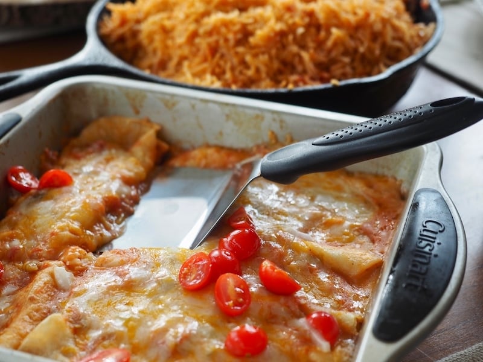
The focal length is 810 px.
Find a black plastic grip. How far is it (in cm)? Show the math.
Location: (418, 266)
Endpoints: (393, 341), (441, 196)
Size in the image = sqrt((441 - 393)^2 + (341 - 196)^2) = 153 px
Physical size: about 7.9 cm
Distance = focal length * physical size / size in the image = 810 * 7.9 / 153 = 41.8 cm
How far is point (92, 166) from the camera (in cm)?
57.1
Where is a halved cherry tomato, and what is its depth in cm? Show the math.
Location: (232, 294)
Endpoints: (225, 273), (238, 315)
Size in the image = sqrt((238 - 225)^2 + (315 - 273)^2) = 44 px
Physical size: about 2.4 cm
Distance = focal length * physical size / size in the image = 810 * 2.4 / 44 = 44.2 cm
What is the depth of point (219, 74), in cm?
69.5
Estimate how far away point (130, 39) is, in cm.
75.6
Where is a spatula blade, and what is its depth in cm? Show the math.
Location: (174, 208)
Endpoints: (109, 248), (232, 171)
Size in the image = sqrt((232 - 109)^2 + (248 - 171)^2) = 145 px
Physical size: about 10.1 cm
Distance = focal length * physical size / size in the image = 810 * 10.1 / 145 = 56.4 cm
